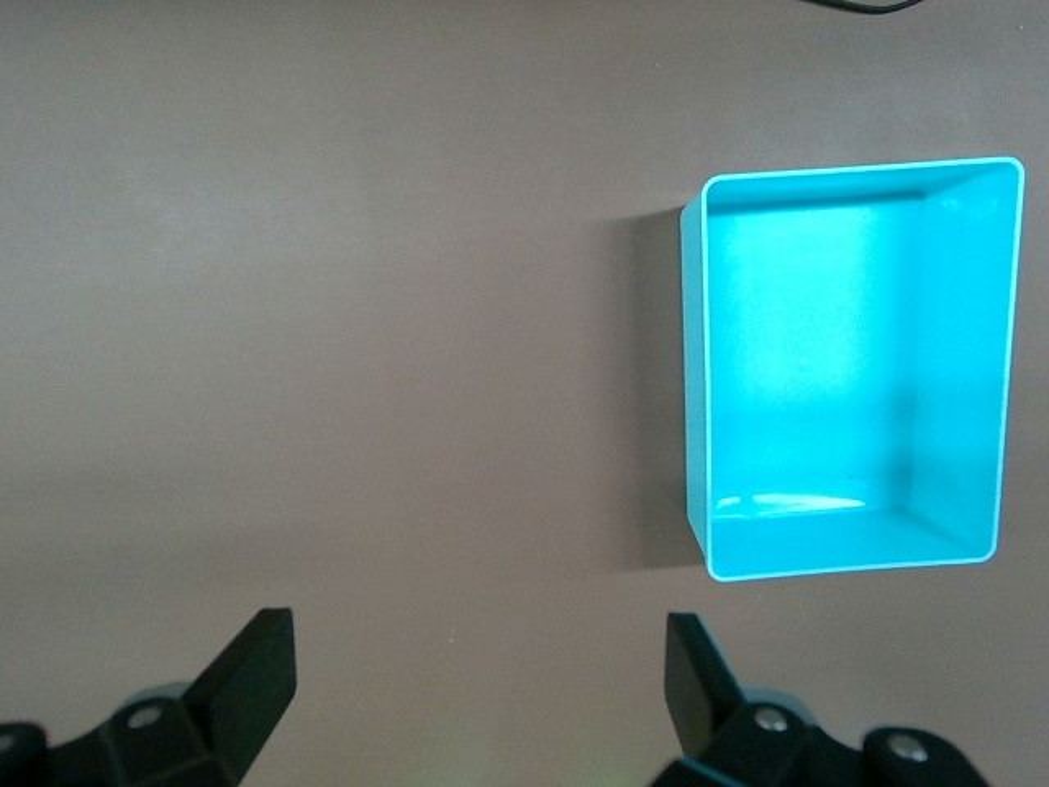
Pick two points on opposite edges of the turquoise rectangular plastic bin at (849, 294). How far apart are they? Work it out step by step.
Physical span ≈ 25.6 cm
Edge pixels: (686, 372), (1009, 365)
Apparent span = √((1009 - 686)² + (372 - 365)²) = 323 px
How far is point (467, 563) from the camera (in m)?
0.625
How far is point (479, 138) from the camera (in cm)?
55.5
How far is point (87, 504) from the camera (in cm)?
60.9
